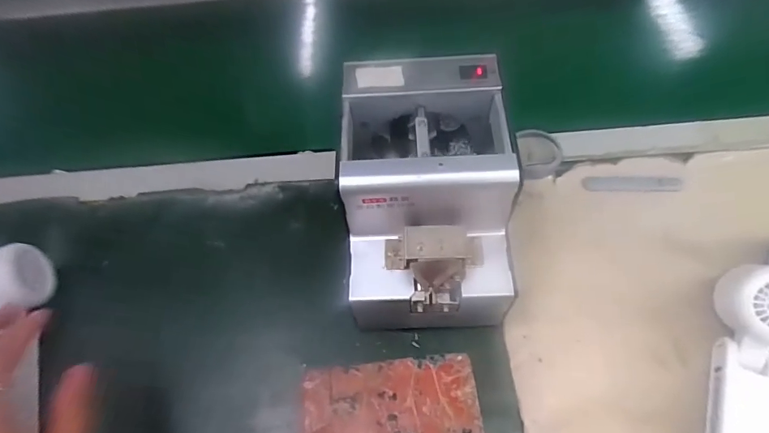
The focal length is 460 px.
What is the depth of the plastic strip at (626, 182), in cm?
46.3
